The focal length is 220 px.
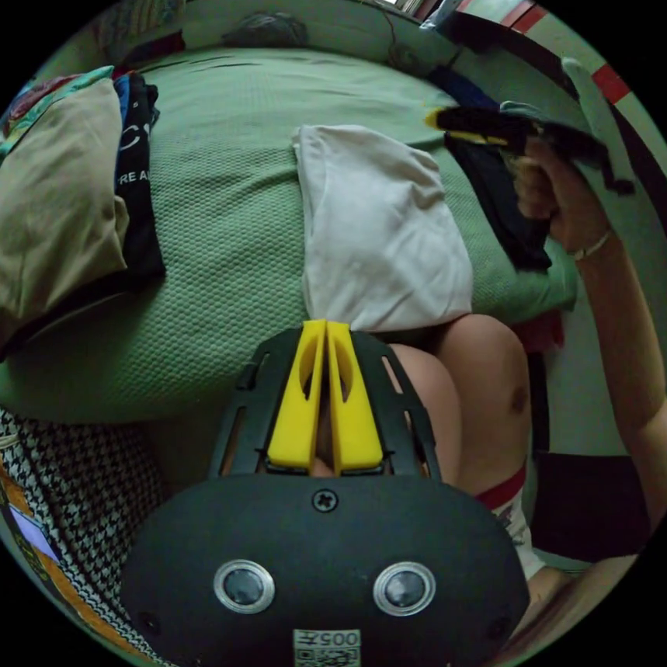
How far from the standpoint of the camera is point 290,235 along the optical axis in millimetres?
269

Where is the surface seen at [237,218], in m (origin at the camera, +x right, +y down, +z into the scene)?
(-0.130, -0.156, 0.255)

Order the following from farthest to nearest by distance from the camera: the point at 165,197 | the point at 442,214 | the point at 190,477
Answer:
the point at 190,477 → the point at 442,214 → the point at 165,197

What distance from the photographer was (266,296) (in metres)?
0.257

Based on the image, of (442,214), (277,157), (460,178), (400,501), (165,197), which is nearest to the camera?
(400,501)

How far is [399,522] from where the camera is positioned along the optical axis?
0.042m

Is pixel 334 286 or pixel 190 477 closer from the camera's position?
pixel 334 286

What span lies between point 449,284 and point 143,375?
456 mm

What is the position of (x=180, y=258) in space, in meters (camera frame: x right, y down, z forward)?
(-0.192, -0.095, 0.224)

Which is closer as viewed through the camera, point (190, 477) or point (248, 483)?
point (248, 483)

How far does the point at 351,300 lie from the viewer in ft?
0.894

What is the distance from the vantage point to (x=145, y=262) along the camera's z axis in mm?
187

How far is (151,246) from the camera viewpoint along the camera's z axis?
19.4 cm

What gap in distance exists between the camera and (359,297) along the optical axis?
277 millimetres

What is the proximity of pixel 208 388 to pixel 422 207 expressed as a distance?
447 mm

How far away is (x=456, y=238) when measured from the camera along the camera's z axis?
34.3cm

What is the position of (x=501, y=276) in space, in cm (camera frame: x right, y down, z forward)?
(36.1, -12.4, 37.8)

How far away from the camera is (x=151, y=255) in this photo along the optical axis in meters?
0.194

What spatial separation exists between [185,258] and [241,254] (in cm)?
7.2

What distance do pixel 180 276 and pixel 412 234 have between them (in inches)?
13.39

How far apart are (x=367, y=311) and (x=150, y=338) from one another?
0.901ft

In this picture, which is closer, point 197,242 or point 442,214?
point 197,242

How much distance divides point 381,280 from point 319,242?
9.8cm
